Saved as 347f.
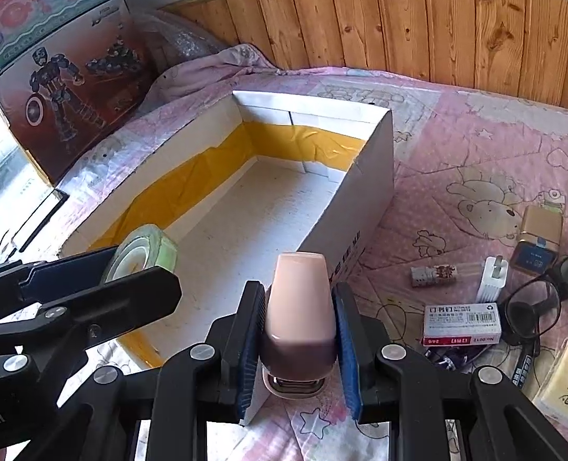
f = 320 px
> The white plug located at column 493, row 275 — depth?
235 millimetres
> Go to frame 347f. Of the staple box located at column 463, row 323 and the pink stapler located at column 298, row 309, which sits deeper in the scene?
the staple box
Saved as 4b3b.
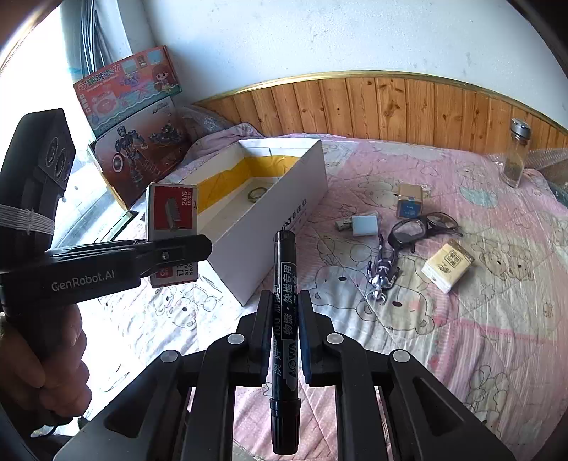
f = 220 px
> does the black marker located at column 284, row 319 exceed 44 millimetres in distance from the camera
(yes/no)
yes
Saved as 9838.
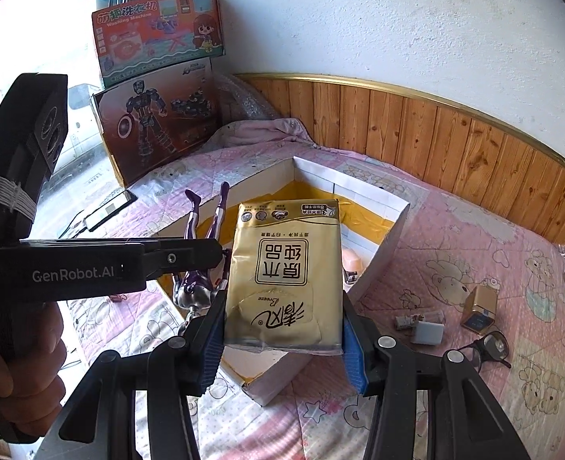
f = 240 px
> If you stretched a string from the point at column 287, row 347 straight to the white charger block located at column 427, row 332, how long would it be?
268 millimetres
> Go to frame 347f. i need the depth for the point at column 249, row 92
385 millimetres
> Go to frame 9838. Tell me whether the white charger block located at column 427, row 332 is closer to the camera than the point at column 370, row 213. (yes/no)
yes
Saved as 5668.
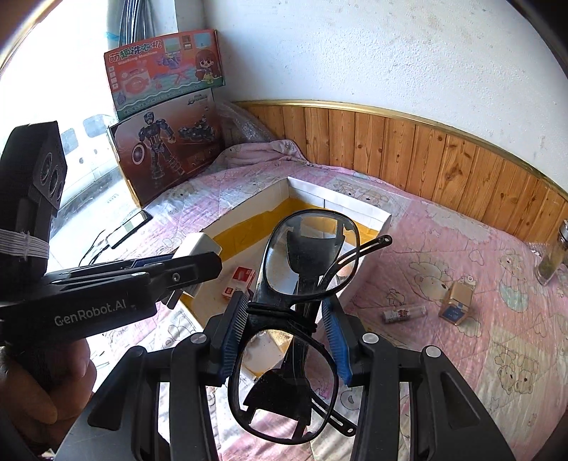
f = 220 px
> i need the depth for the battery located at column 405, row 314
304 millimetres
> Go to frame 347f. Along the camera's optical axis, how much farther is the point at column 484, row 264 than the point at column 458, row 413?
218 millimetres
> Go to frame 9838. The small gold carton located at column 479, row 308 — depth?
244 millimetres
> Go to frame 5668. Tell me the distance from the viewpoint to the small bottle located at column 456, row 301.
262 millimetres
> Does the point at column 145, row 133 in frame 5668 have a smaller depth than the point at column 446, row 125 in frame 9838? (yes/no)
no
